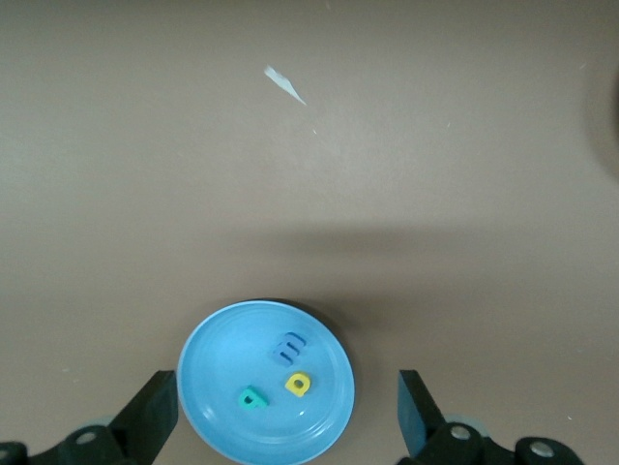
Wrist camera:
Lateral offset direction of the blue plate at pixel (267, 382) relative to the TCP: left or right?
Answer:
The answer is left.
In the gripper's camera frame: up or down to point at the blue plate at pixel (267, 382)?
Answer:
Down.
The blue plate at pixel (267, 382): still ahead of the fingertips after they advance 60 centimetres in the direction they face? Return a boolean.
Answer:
false
